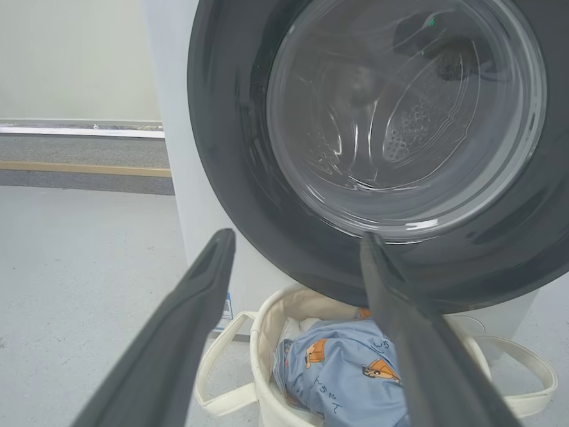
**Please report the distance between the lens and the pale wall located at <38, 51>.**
around 1170 mm

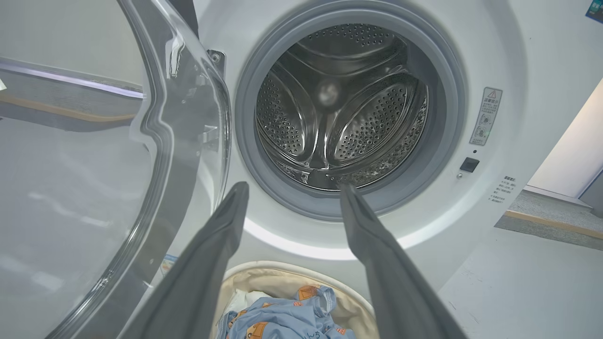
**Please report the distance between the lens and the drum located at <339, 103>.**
around 603 mm

